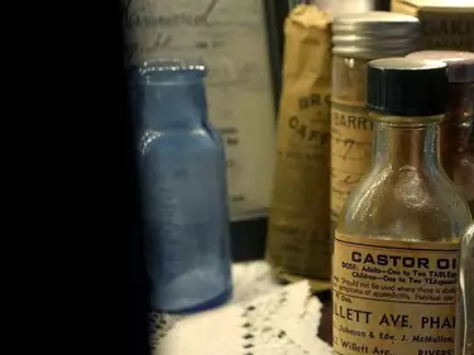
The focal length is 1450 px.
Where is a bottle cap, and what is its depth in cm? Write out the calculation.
Position in the image: (374, 34)
Edges: (331, 37), (420, 33)
Size in the image = sqrt((420 - 331)^2 + (37 - 33)^2) = 89 px
Physical size ≈ 3.7 cm
Depth = focal length * physical size / size in the image = 1450 * 3.7 / 89 = 60.3 cm
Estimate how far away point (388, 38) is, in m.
0.60
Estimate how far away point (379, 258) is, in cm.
54.4
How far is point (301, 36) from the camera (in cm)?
68.0
